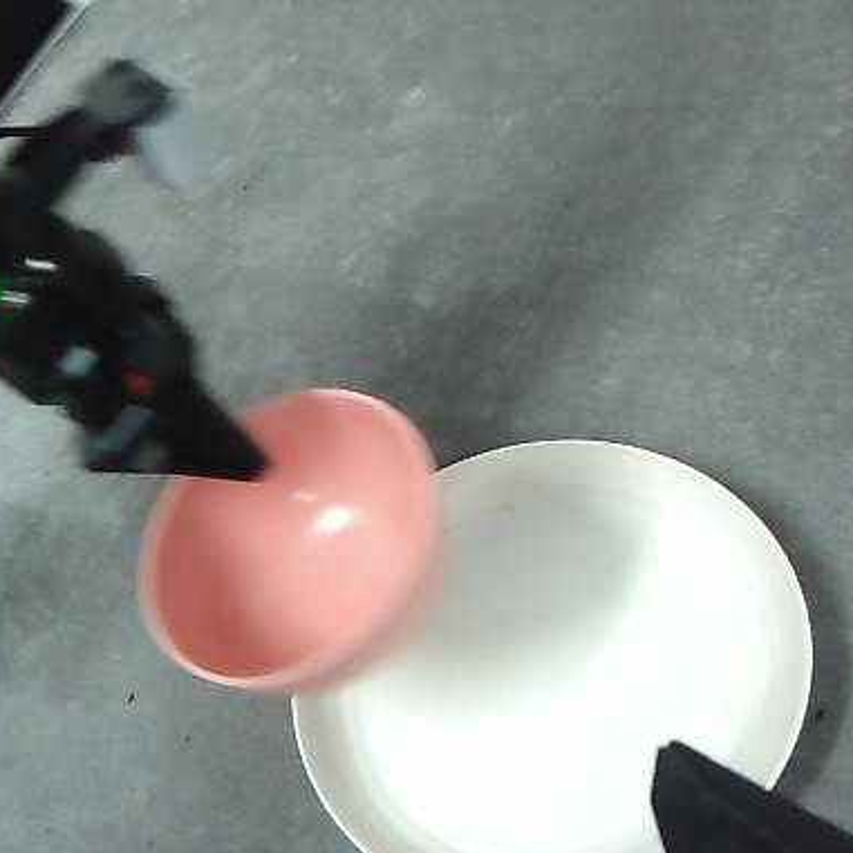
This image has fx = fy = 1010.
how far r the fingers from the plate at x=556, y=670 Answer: about 30.6 cm
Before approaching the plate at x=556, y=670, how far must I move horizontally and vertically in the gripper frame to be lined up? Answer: right: 11.0 cm, down: 12.7 cm
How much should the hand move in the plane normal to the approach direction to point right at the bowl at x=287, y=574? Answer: right: 0.2 cm, down: 10.1 cm
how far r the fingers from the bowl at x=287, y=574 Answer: about 31.1 cm
